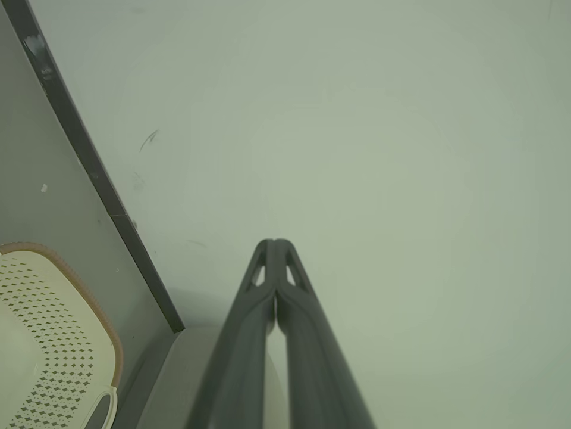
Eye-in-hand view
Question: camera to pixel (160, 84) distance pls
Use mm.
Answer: Around 503 mm

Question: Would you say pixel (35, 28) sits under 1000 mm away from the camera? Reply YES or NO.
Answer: YES

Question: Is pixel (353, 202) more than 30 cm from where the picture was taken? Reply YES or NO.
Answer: YES

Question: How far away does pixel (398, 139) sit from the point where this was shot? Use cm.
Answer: Around 51.9 cm

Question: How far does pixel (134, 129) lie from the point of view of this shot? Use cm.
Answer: Around 55.3 cm

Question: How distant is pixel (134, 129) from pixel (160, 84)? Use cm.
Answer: Around 11.0 cm

